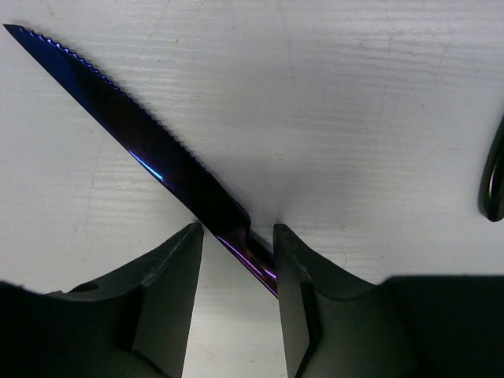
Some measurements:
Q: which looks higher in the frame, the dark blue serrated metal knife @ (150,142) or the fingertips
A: The dark blue serrated metal knife @ (150,142) is higher in the frame.
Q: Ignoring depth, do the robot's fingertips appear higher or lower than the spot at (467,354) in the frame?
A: In the frame, the robot's fingertips appear higher than the spot at (467,354).
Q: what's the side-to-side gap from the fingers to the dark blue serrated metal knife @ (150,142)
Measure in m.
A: Should be 0.035 metres left.
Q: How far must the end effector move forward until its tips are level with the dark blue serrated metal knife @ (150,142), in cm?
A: 1.4 centimetres along the approach axis.
